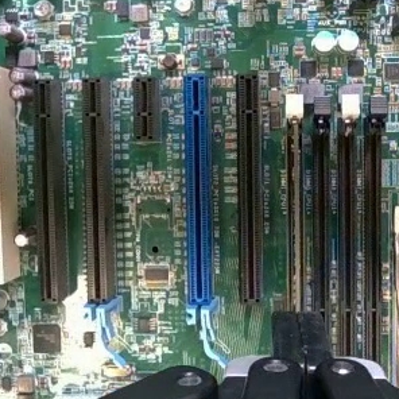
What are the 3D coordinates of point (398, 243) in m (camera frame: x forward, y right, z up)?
(0.201, 0.078, -0.017)

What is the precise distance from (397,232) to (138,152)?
10.6 centimetres

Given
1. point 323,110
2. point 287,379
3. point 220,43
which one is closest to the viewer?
point 287,379

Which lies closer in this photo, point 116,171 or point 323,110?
point 323,110

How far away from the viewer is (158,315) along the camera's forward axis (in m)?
0.22

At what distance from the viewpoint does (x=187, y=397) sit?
0.10m

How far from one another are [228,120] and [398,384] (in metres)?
0.12

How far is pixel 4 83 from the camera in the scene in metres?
0.21

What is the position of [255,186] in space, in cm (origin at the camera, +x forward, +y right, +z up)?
(20.9, 2.2, 0.5)

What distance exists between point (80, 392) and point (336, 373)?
15.0 cm

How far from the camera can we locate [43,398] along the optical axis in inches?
9.14

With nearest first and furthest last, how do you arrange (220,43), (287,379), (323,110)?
(287,379) → (323,110) → (220,43)

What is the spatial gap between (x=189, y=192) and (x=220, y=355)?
0.07 meters

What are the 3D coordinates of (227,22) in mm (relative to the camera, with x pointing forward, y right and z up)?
(209, 11, 71)

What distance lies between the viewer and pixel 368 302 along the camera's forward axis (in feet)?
0.68

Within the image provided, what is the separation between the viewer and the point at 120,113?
218 millimetres

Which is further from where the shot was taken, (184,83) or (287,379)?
(184,83)

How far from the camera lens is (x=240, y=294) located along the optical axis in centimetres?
21.2

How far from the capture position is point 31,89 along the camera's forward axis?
217 mm

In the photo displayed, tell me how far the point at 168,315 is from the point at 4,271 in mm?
66

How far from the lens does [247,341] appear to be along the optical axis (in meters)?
0.22

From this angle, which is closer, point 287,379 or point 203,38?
point 287,379

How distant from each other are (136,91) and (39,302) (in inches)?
3.82
